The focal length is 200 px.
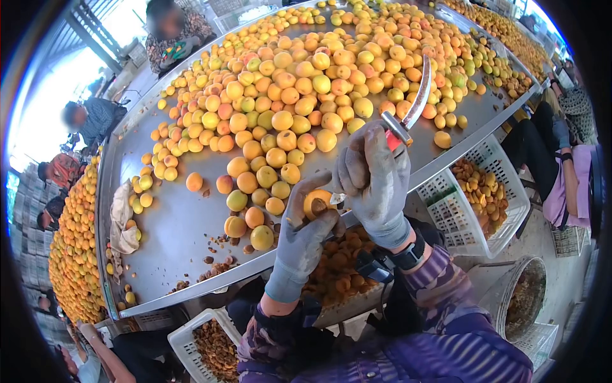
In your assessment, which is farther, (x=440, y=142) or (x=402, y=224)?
(x=440, y=142)

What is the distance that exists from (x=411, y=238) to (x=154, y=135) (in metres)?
0.85

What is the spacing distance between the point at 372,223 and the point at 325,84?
351 millimetres

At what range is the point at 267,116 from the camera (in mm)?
447

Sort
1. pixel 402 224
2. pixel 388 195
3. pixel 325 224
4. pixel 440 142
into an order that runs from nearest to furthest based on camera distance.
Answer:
pixel 388 195, pixel 402 224, pixel 325 224, pixel 440 142

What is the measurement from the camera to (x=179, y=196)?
0.48m

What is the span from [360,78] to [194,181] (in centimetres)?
48.1

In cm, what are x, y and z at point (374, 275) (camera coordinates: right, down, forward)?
(9.6, 11.2, 24.3)

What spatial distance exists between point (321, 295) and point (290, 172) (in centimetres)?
44.0

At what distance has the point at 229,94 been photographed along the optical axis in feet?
1.38

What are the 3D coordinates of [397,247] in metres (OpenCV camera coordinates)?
(0.111, 0.064, 0.211)

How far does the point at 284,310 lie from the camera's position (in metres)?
0.24

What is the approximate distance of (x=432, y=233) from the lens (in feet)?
0.96

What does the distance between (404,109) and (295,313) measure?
0.46 metres

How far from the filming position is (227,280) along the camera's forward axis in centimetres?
33.5

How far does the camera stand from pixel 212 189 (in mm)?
463

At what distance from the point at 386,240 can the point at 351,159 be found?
104mm

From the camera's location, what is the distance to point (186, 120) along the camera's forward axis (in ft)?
1.61

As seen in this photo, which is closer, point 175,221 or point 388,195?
point 388,195

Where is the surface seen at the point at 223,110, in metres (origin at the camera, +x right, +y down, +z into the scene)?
(-0.218, -0.222, 0.456)

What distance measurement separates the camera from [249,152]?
1.392 feet

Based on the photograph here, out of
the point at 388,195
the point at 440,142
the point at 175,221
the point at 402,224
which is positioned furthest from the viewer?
the point at 175,221
